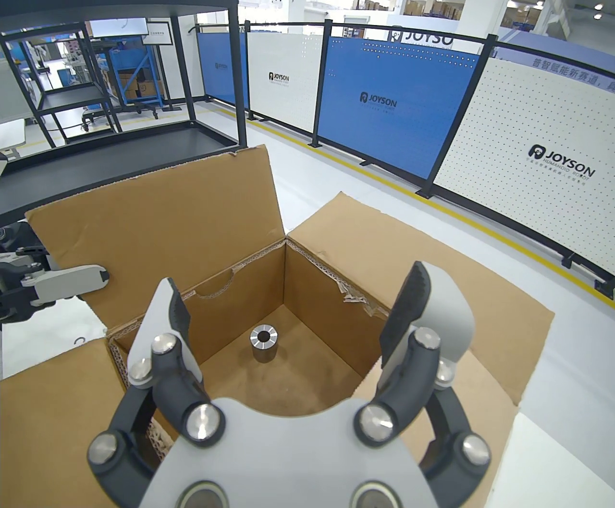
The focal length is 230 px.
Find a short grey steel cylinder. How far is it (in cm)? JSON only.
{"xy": [263, 337], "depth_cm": 35.2}
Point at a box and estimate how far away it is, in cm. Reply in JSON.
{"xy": [325, 283], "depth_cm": 31.2}
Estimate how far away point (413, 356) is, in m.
0.074
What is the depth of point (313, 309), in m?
0.361
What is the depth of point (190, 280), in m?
0.263
